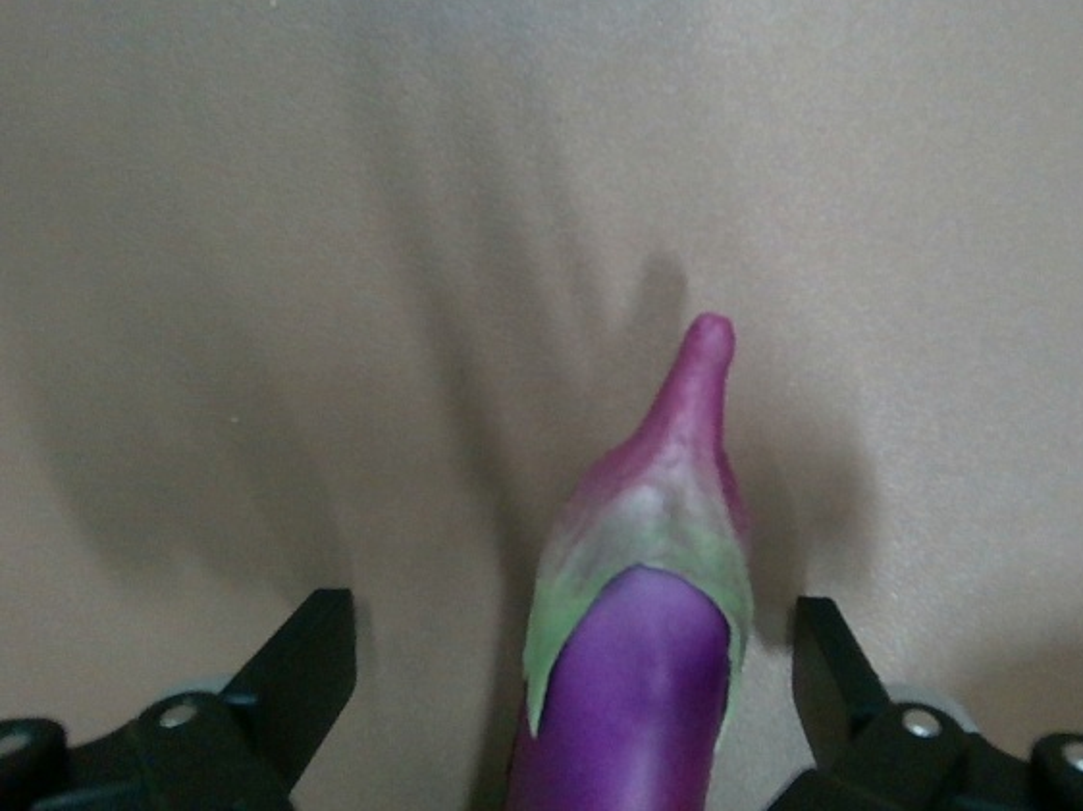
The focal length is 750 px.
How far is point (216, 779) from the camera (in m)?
0.085
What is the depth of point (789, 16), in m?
0.136
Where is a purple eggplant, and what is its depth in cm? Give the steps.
Pixel: (644, 600)
Opposite edges: (544, 553), (748, 582)
Size in the image = √((748 - 544)² + (582 - 553)²) = 206 px
True size ≈ 3.4 cm
Distance = focal length · true size / size in the image = 750 · 3.4 / 206 = 12.4 cm
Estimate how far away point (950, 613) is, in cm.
15.1
